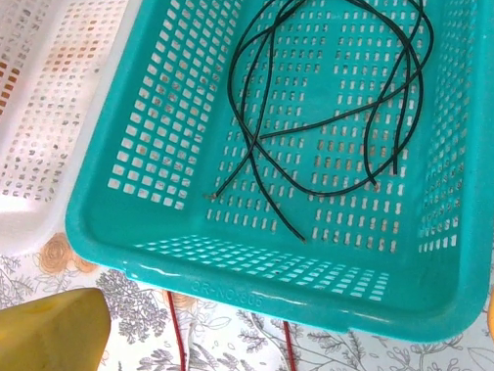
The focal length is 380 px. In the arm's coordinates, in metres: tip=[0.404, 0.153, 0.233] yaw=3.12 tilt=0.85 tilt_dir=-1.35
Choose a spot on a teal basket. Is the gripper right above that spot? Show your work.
Teal basket: pixel (272, 282)
Going straight down, the gripper lands at: (356, 308)
Offset right in the image ≈ -0.045 m
Offset up in the image ≈ 0.014 m
Image right, in the arm's axes = (cos(yaw), sin(yaw)) = (cos(3.12), sin(3.12)) = (-1.000, 0.022)
Image up, in the arm's axes = (-sin(yaw), cos(yaw)) = (-0.022, -1.000)
Move = offset right × image right + offset up × image up = -0.045 × (-1.000, 0.022) + 0.014 × (-0.022, -1.000) = (0.045, -0.015) m
Target = tip + move = (0.404, 0.153) + (0.045, -0.015) = (0.449, 0.138) m
Length of the move = √(0.045² + (-0.015)²) = 0.047 m
Lined up (within 0.02 m)? 0.047 ≥ 0.02, so no
